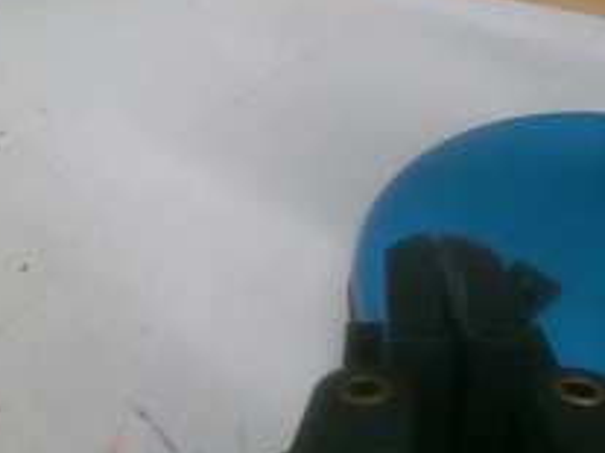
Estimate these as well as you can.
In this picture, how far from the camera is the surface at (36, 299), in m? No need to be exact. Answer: 0.23 m
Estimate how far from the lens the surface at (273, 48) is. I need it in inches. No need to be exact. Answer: 14 in
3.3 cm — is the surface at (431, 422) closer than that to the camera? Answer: No
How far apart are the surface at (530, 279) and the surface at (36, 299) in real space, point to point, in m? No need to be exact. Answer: 0.17 m
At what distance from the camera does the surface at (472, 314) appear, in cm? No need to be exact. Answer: 8 cm
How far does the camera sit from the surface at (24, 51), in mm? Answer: 396 mm
